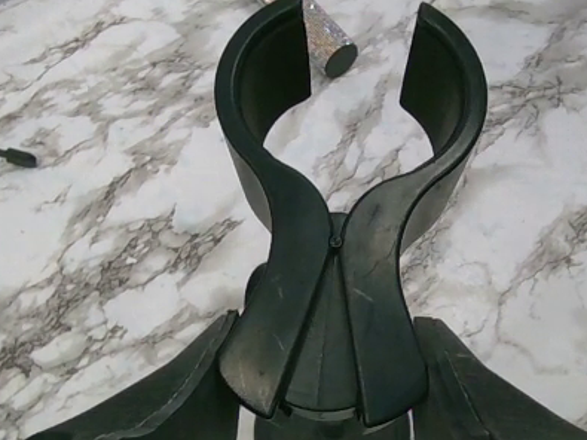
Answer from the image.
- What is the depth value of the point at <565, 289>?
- approx. 0.443 m
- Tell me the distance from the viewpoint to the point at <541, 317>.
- approx. 0.433 m
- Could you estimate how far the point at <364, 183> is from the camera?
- approx. 0.497 m
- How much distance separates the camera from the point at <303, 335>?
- approx. 0.112 m
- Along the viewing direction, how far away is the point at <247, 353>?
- approx. 0.110 m
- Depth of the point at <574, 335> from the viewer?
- approx. 0.425 m
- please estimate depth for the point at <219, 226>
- approx. 0.487 m
